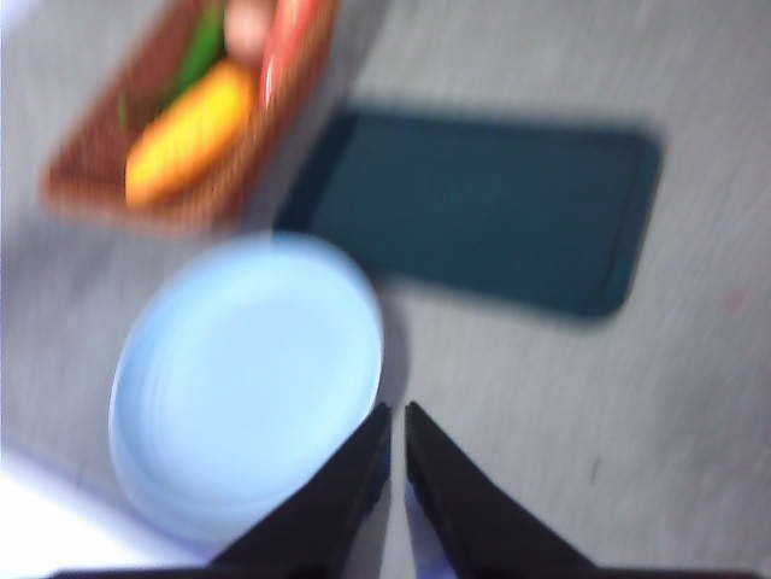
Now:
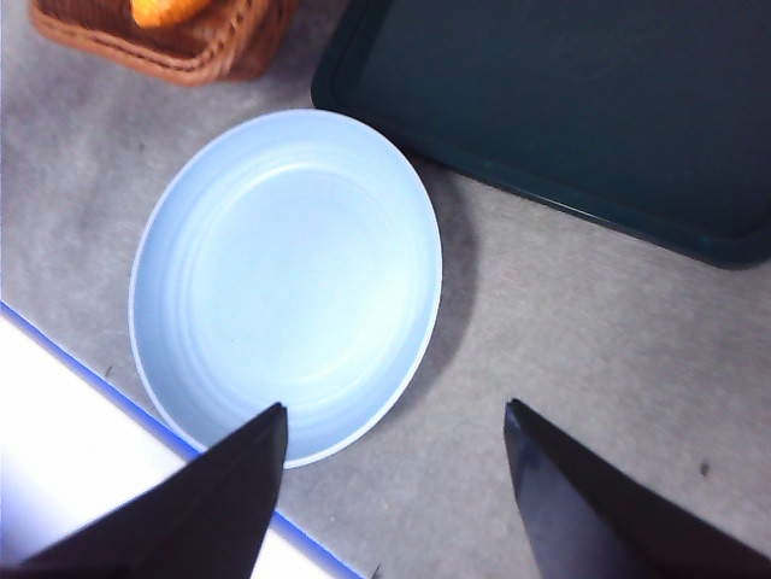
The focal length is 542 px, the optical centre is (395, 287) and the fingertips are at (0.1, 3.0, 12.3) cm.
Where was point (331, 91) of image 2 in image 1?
[289, 227]
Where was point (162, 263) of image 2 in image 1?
[139, 372]
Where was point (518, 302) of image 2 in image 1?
[441, 372]
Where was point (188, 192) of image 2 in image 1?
[164, 313]
